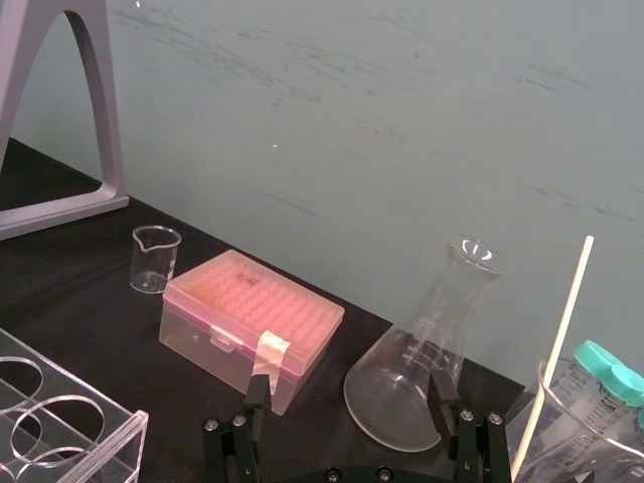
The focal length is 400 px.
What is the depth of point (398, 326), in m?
0.283
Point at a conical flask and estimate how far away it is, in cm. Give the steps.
Location: (385, 384)
Edge pixels: (379, 442), (458, 236)
Apparent size = sqrt((458 - 379)**2 + (442 - 236)**2) = 221 px
True size ~ 15.6 cm
Distance = focal length * true size / apparent size = 400 * 15.6 / 221 = 28.2 cm
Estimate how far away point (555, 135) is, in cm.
53.8
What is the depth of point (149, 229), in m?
0.345
